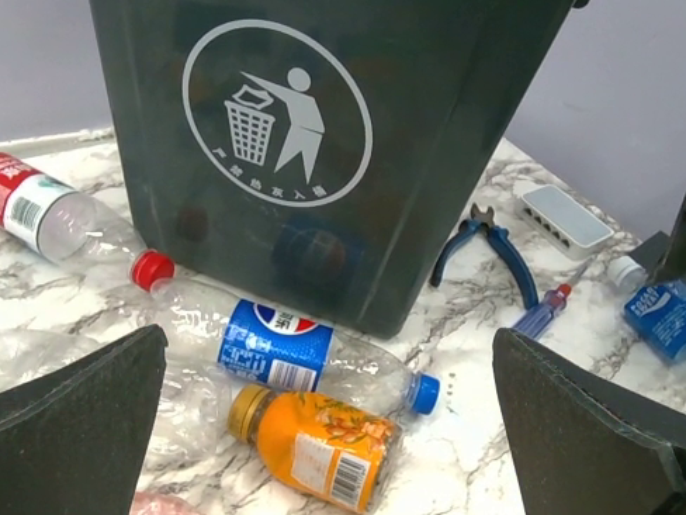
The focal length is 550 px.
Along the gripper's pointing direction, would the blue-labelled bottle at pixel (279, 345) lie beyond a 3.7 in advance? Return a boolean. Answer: True
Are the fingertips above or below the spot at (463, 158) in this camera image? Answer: Below
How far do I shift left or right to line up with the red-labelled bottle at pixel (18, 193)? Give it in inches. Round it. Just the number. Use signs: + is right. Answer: -11
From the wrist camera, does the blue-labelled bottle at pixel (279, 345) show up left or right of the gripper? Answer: left
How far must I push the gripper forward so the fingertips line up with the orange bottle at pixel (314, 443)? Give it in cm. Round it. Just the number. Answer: 6
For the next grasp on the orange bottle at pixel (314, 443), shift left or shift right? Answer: left
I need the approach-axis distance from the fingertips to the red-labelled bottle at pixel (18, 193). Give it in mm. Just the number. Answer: 258
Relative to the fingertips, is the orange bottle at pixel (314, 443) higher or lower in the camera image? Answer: Lower
